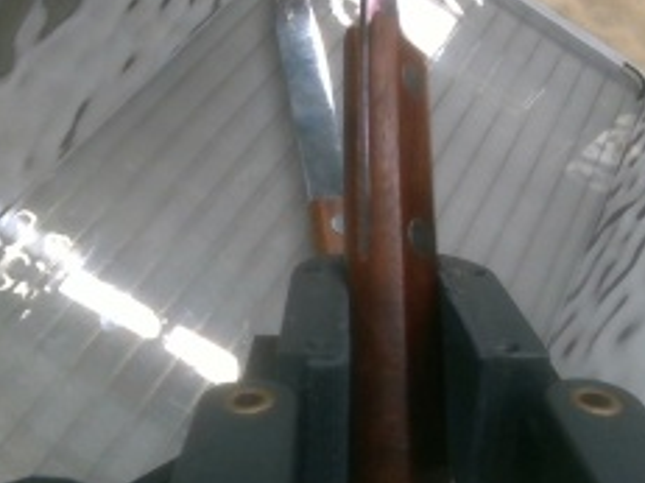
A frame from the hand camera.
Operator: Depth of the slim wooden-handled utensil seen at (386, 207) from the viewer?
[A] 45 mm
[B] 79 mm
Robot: [B] 79 mm
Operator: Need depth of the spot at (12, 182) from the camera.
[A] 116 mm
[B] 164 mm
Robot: [B] 164 mm
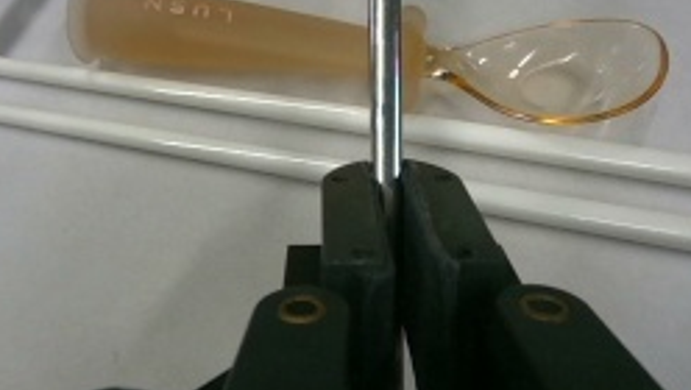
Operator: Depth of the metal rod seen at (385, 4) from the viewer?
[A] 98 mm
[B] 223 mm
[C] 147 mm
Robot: [A] 98 mm
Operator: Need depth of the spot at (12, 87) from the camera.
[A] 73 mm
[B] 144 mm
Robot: [B] 144 mm
